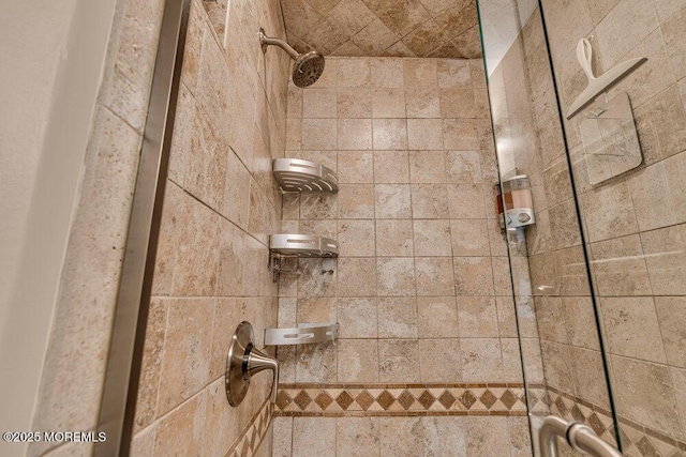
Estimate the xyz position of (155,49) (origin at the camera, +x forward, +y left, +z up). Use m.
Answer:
(0.38, 0.24, 0.23)

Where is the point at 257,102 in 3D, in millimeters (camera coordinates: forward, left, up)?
(886, 260, 387)

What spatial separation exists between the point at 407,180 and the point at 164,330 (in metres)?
1.18

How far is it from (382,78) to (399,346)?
1274 mm

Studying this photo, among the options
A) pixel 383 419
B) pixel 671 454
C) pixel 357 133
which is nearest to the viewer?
pixel 671 454

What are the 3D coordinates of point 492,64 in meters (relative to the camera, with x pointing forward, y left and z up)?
(0.73, -0.38, 0.41)

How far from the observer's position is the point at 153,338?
0.37m

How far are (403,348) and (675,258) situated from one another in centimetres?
87

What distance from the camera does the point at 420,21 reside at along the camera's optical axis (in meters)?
1.29

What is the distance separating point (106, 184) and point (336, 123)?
122 centimetres

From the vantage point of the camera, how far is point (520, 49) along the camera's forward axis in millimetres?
682

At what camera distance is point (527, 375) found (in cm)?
60

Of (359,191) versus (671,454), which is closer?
(671,454)

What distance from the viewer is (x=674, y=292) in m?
0.65

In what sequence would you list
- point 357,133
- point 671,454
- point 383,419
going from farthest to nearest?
1. point 357,133
2. point 383,419
3. point 671,454

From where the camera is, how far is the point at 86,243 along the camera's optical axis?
273 millimetres

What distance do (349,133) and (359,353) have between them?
100 centimetres

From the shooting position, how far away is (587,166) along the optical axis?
0.78 m

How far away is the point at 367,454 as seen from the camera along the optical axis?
1.12 metres

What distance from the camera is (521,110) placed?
0.67 metres

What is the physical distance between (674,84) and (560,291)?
0.57 meters

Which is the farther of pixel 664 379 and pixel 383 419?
pixel 383 419
